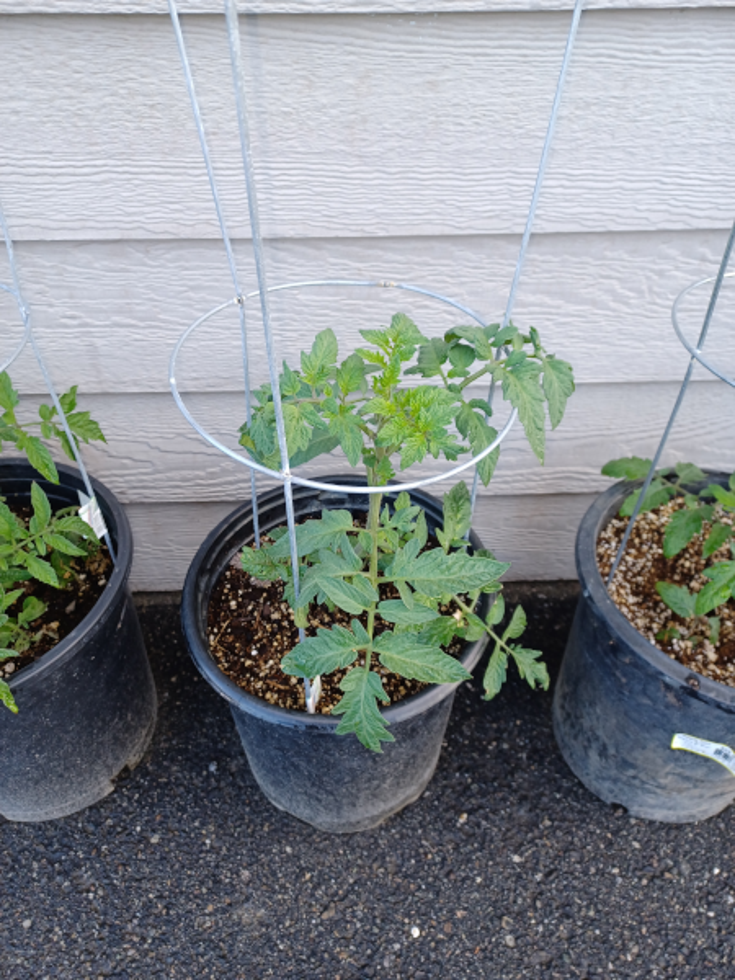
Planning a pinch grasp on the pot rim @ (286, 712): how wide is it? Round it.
26 centimeters.
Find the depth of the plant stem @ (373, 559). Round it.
96 centimeters.
